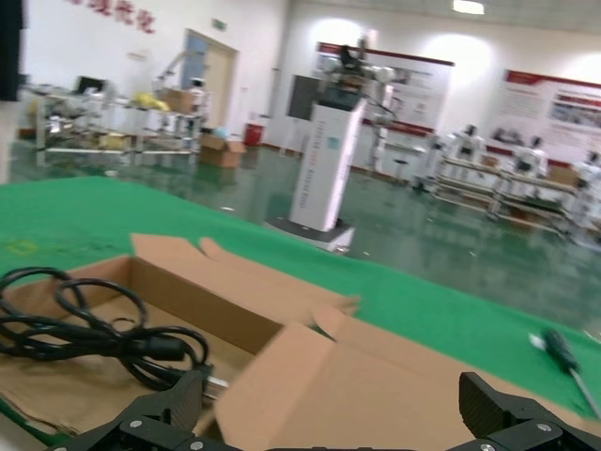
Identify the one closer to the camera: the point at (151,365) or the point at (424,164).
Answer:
The point at (151,365)
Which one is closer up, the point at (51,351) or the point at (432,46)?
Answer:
The point at (51,351)
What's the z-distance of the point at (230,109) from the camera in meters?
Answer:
6.75 m
